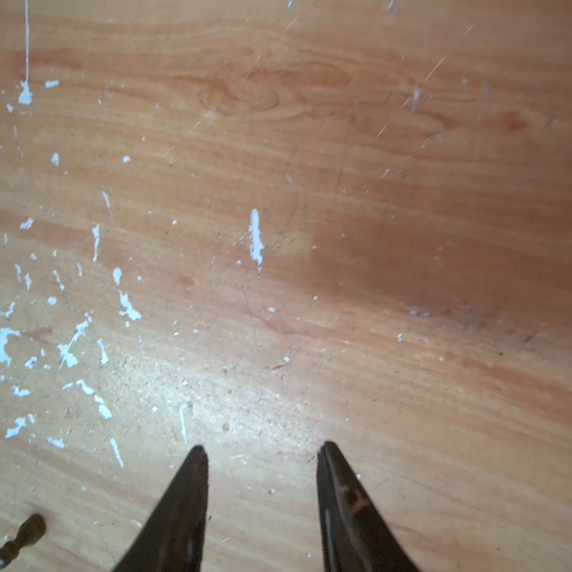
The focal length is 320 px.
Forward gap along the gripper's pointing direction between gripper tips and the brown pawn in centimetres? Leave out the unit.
6.0
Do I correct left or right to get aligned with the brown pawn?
left
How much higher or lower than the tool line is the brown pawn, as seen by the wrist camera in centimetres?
down by 15.3
